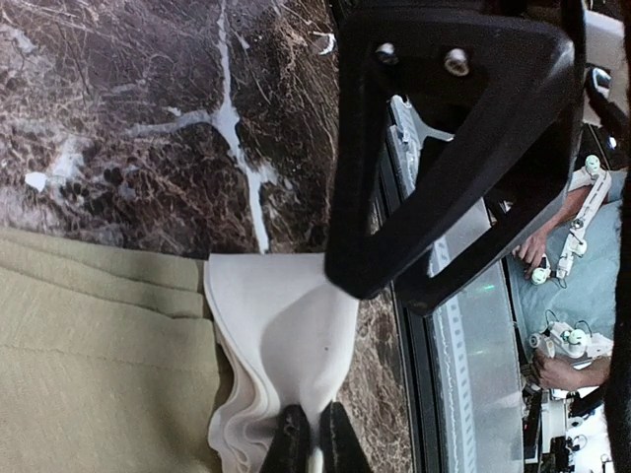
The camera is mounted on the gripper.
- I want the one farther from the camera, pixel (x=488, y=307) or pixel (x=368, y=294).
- Pixel (x=488, y=307), I'd say.
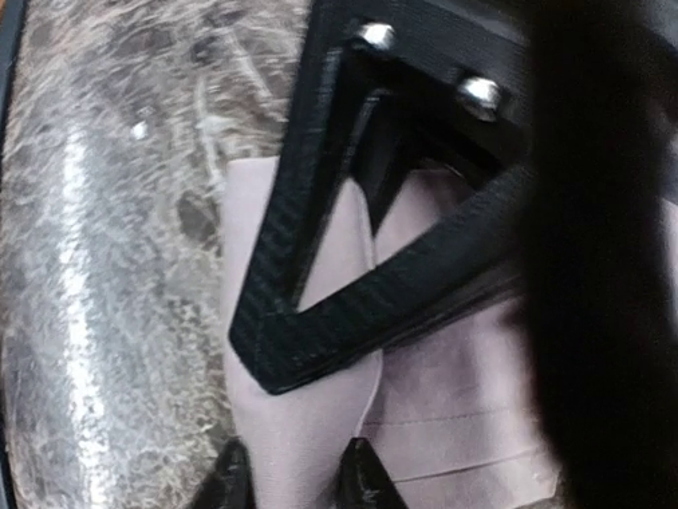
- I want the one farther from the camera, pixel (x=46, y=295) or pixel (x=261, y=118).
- Pixel (x=261, y=118), I'd say.
